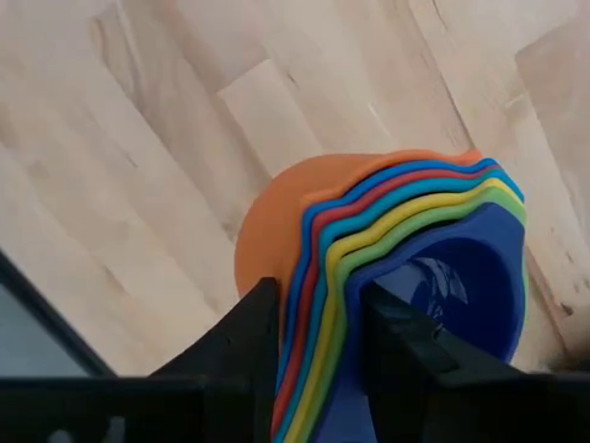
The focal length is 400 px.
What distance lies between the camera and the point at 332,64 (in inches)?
10.36

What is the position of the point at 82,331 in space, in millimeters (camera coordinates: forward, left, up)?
(311, 170, -88)

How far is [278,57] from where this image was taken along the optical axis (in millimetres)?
259

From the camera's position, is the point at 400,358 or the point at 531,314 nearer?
the point at 400,358

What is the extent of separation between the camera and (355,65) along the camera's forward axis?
10.42 inches

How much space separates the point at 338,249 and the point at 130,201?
22.9 centimetres

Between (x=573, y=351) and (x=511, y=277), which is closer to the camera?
(x=511, y=277)

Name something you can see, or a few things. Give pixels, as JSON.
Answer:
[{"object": "nested measuring cups", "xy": [406, 263]}]

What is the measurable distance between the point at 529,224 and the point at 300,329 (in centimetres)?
28.1

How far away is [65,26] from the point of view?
0.243 meters

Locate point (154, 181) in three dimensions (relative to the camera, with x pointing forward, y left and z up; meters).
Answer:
(0.278, 0.099, 0.028)

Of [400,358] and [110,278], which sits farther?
[110,278]

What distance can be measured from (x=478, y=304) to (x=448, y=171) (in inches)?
1.72

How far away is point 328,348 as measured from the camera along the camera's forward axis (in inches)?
3.60

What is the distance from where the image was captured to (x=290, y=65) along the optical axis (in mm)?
261

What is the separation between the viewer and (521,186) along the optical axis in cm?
30.0

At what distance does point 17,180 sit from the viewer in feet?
0.887

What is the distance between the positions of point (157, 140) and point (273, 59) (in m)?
0.095
